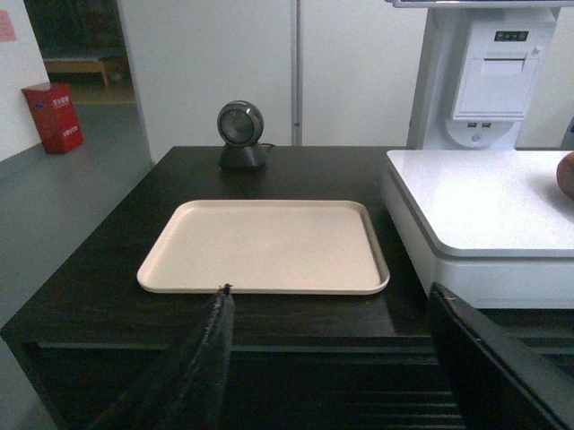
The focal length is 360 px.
Input: I want to know the distance between the gripper fingertips and the tray at pixel [264, 246].
Output: 15.9 inches
